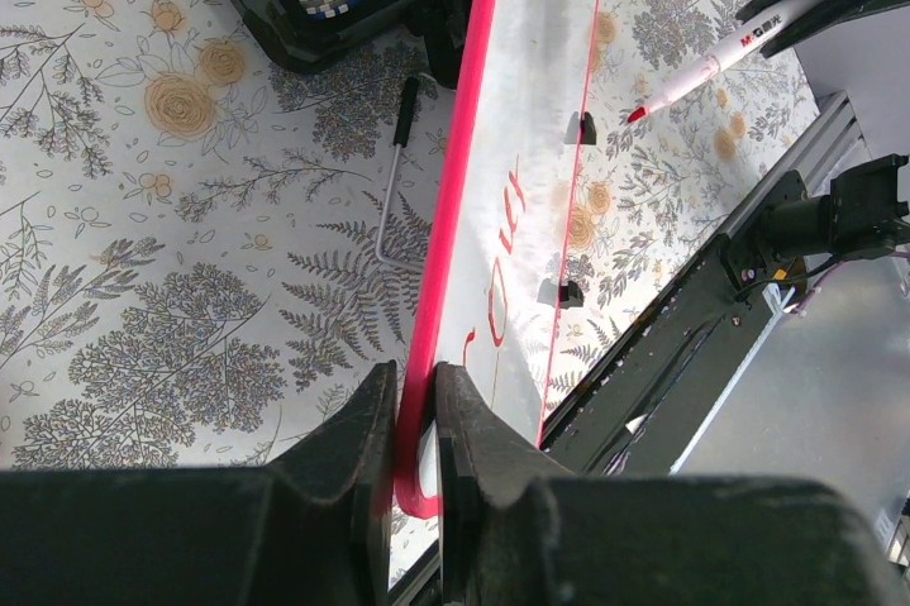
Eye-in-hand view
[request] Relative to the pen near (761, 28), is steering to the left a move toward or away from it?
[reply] away from
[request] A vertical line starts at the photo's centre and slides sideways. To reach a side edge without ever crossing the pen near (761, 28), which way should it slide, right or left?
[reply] left
